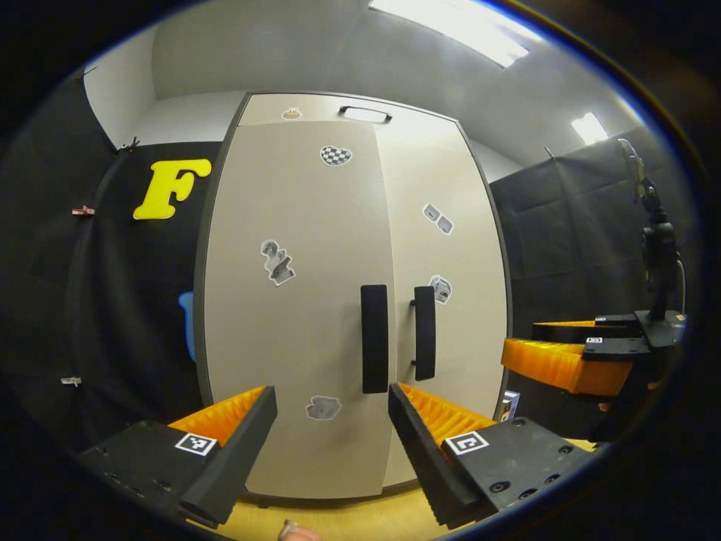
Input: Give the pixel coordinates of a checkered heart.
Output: (335, 155)
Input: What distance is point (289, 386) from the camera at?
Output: Somewhere near 0.273 m.
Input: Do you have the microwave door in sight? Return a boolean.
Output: false
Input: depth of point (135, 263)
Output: Looks like 0.610 m.
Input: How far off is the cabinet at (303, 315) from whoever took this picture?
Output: Its depth is about 0.297 m.
